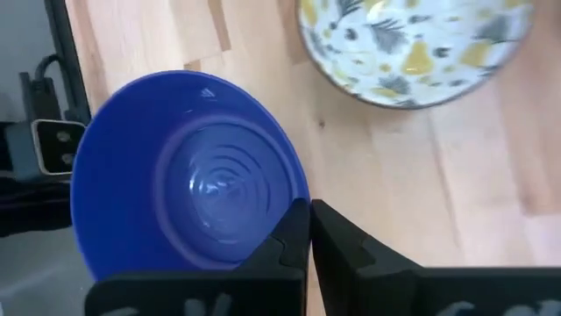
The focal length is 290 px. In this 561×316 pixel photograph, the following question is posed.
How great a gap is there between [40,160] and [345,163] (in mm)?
223

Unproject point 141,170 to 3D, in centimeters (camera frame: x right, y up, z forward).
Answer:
(-7.4, -0.6, 15.1)

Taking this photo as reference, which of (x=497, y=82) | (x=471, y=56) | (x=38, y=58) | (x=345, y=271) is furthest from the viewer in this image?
(x=38, y=58)

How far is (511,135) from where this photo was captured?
0.193 m

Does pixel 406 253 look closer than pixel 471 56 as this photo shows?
No

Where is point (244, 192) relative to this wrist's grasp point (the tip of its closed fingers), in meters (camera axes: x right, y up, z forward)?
(-0.030, 0.001, 0.040)

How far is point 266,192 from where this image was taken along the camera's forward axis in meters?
0.146

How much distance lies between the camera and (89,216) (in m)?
0.132

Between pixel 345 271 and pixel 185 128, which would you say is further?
pixel 185 128

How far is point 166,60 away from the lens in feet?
0.785

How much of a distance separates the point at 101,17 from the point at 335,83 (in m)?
0.226

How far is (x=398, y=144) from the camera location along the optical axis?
0.678ft

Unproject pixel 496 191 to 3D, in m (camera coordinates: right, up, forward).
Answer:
(0.149, -0.022, 0.195)

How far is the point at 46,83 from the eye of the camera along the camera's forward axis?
243 millimetres

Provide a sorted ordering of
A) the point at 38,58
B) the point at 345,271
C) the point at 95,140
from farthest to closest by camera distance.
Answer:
the point at 38,58 → the point at 95,140 → the point at 345,271

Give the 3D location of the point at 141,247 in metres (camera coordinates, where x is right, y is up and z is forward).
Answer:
(-0.072, -0.045, 0.145)

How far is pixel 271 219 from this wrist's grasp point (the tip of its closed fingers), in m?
0.042

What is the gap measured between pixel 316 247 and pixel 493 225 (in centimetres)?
17.4

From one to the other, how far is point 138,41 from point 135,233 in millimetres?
177

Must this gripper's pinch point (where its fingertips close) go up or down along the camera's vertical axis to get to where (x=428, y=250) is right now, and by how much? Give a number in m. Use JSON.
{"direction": "down", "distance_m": 0.047}

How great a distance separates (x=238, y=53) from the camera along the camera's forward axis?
0.746ft

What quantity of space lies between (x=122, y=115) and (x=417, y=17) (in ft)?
0.633

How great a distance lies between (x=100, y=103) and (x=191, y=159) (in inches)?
6.22

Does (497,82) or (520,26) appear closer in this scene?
(520,26)

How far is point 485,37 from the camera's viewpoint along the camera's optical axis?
158mm

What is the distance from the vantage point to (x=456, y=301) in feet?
0.121

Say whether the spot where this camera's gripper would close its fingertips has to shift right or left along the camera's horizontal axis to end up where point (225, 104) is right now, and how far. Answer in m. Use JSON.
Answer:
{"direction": "left", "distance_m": 0.038}
